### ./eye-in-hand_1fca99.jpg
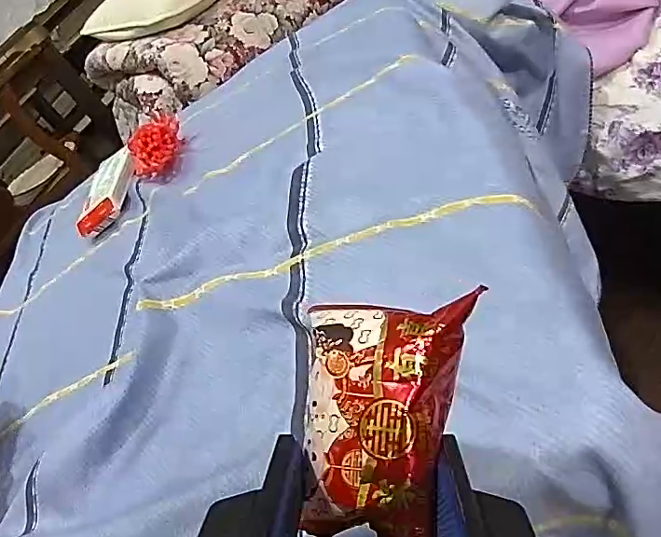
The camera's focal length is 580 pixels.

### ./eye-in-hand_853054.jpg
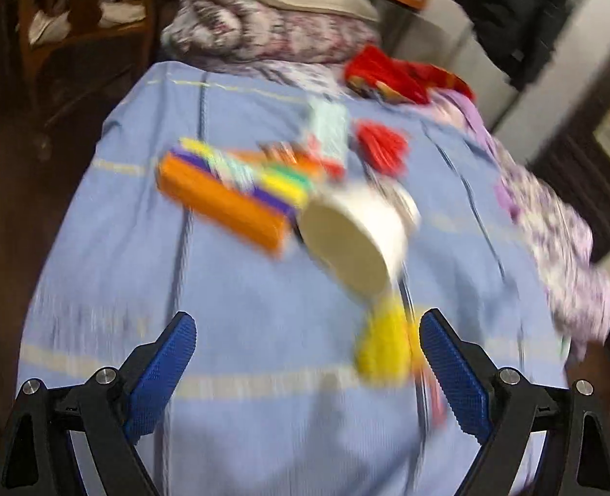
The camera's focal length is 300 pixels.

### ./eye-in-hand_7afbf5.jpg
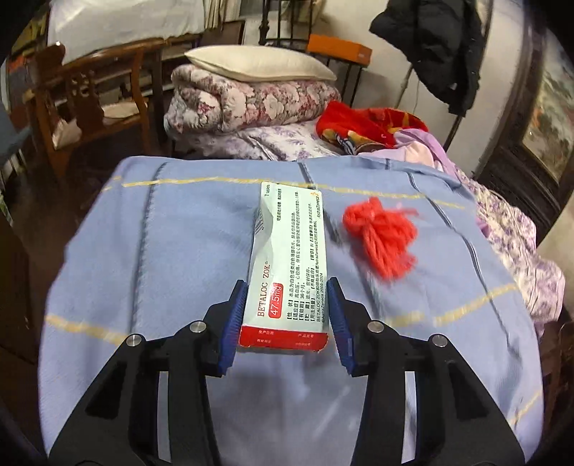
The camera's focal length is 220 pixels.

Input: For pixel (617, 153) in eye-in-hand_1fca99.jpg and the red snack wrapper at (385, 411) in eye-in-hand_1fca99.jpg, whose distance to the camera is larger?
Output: Pixel (617, 153) in eye-in-hand_1fca99.jpg sits farther back.
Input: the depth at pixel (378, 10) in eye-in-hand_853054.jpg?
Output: Maybe 125.9 cm.
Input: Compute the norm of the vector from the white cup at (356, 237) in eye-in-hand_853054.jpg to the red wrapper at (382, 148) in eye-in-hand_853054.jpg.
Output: My estimate is 13.9 cm.
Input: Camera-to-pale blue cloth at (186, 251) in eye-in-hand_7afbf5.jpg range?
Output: The depth is 14.7 cm.
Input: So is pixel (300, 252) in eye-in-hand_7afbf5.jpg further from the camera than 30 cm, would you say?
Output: no
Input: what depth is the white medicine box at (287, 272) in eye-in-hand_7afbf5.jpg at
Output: Somewhere near 11.6 cm.
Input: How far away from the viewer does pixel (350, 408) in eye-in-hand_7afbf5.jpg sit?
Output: 9.0 cm, roughly.
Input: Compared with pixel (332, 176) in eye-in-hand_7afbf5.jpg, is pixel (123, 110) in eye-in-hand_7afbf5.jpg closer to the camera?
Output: no
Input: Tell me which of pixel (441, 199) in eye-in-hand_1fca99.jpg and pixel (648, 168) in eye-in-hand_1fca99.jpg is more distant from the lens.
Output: Pixel (648, 168) in eye-in-hand_1fca99.jpg lies farther out.
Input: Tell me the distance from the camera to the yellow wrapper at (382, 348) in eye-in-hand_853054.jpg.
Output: 16.2 cm.
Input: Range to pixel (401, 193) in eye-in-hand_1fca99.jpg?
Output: The depth is 26.5 cm.
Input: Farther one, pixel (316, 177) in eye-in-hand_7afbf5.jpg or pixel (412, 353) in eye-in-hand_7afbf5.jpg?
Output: The farther one is pixel (316, 177) in eye-in-hand_7afbf5.jpg.
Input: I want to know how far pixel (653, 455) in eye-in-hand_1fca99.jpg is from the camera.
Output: It's about 15.2 cm away.
